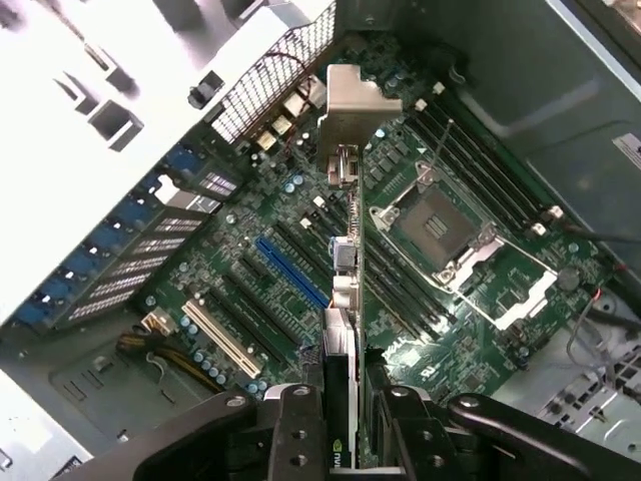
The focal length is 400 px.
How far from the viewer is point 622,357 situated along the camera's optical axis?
0.350 metres

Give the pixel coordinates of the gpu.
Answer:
[342, 251]

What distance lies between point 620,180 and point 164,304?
1.176 ft

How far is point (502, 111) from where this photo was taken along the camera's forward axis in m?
0.311

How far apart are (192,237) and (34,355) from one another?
14.7cm

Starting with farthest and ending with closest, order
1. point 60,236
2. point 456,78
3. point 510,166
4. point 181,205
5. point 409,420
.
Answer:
point 510,166 → point 456,78 → point 181,205 → point 60,236 → point 409,420

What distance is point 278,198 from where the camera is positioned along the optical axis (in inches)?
13.38

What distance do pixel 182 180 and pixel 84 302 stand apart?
102 millimetres

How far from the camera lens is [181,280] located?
0.341 metres

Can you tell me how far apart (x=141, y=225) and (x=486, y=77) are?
266 millimetres

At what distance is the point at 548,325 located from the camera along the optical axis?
1.129ft

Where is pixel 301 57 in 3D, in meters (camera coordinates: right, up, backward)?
(-0.012, 0.131, -0.273)

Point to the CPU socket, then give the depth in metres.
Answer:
(441, 225), 0.340 metres

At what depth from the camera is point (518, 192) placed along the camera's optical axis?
0.338m

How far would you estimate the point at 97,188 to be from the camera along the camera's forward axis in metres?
0.190

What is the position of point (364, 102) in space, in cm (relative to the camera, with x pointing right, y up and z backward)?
(1.3, 4.3, -11.7)

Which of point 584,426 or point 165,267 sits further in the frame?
point 165,267

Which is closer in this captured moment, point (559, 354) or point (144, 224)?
point (144, 224)

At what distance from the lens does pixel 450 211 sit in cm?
33.8
